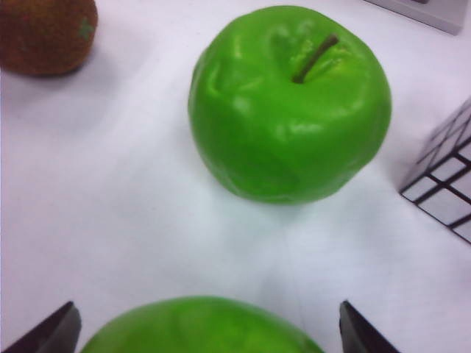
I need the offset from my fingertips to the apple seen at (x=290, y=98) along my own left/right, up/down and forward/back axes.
Looks like 1.0 in to the right, 1.8 in up and 1.7 in forward.

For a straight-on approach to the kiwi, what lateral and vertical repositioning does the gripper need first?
Shift it 3.2 in to the left and 2.2 in up.

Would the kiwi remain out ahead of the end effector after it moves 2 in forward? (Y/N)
Y

